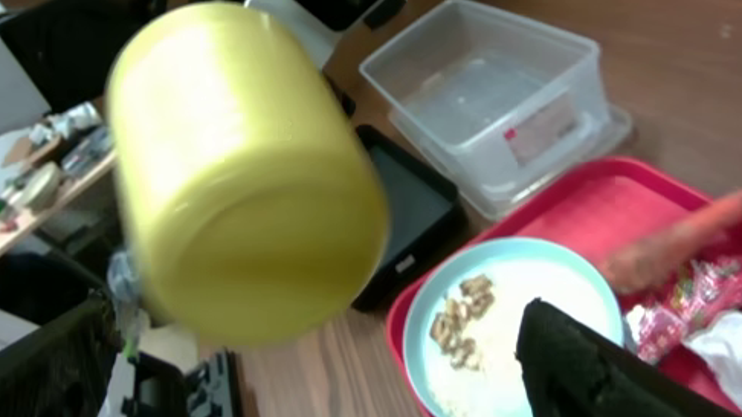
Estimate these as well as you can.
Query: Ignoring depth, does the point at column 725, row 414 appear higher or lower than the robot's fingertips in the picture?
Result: lower
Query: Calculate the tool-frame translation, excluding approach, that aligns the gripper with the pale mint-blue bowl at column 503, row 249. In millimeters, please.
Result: 180 millimetres to the right, then 227 millimetres down
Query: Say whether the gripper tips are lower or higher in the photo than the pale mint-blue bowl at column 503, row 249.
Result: lower
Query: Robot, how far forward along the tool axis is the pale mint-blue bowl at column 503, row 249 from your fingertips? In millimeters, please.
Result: approximately 328 millimetres
